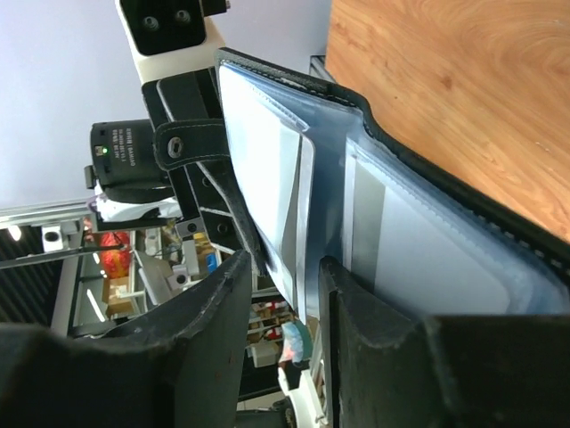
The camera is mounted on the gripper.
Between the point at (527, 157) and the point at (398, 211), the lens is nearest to the point at (398, 211).
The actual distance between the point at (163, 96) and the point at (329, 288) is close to 15.7 cm.
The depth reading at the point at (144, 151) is 28.9 cm.
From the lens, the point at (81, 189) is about 82.5 cm away.
